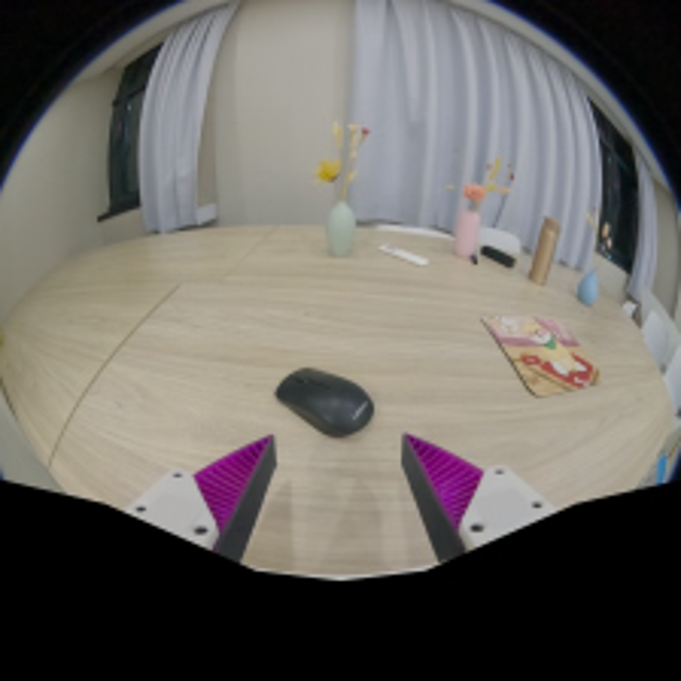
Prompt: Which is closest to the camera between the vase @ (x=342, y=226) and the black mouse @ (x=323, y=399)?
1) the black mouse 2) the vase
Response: 1) the black mouse

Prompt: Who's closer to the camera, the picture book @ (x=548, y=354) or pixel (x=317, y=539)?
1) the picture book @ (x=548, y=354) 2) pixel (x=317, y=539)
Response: 2) pixel (x=317, y=539)

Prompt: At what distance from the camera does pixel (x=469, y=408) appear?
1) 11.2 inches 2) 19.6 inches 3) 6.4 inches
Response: 1) 11.2 inches

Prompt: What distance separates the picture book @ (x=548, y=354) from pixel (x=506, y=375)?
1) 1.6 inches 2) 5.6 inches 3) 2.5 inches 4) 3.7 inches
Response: 2) 5.6 inches

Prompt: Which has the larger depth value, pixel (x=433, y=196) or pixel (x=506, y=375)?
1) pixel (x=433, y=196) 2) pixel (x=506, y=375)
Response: 1) pixel (x=433, y=196)

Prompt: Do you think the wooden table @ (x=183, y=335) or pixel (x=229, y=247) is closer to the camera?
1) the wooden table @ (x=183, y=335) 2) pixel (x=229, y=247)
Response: 1) the wooden table @ (x=183, y=335)

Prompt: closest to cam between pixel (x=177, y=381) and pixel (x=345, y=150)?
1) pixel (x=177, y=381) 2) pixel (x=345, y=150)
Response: 1) pixel (x=177, y=381)

